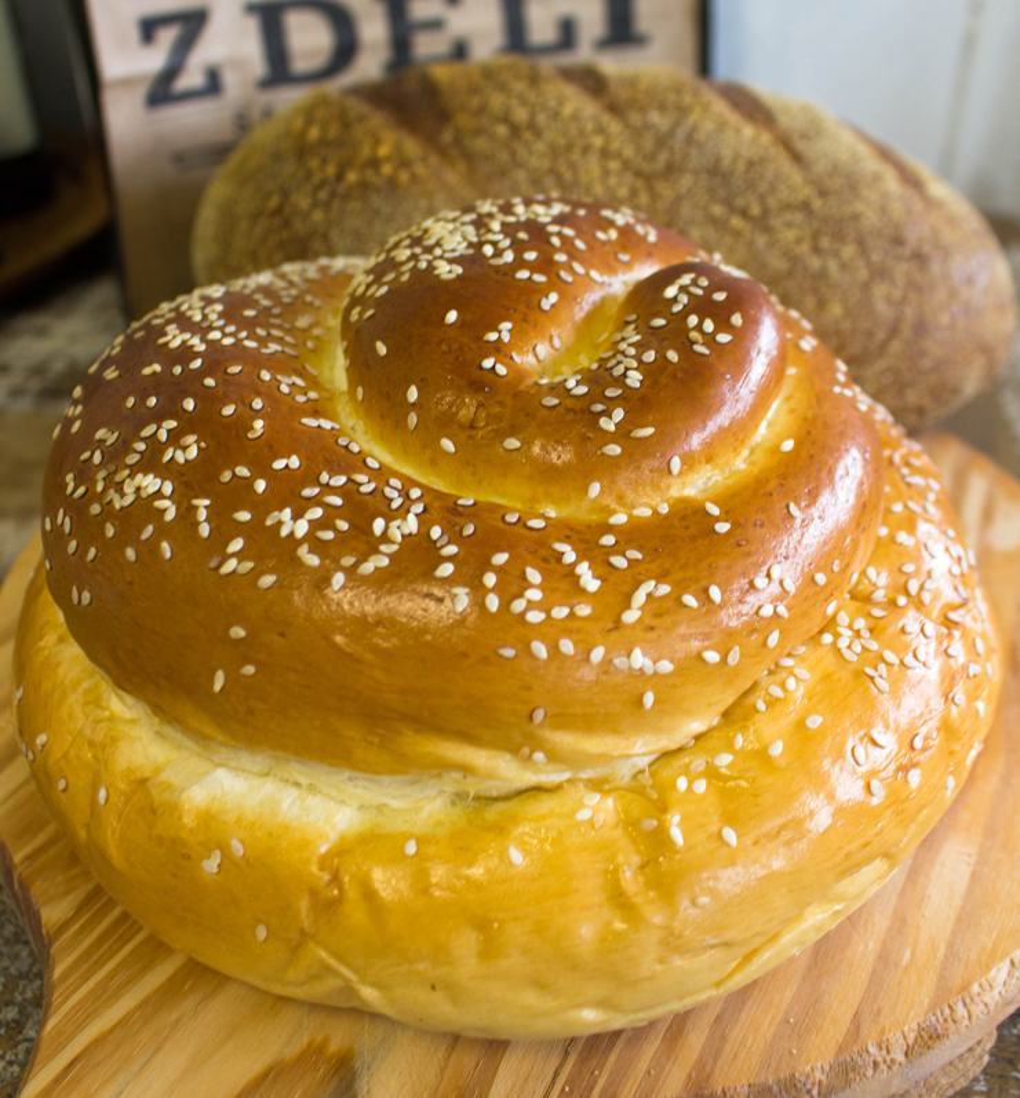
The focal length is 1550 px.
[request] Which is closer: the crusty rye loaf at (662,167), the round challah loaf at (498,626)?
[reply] the round challah loaf
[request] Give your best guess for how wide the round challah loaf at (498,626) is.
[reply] about 0.215 meters
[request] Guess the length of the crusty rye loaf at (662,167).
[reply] about 0.259 meters
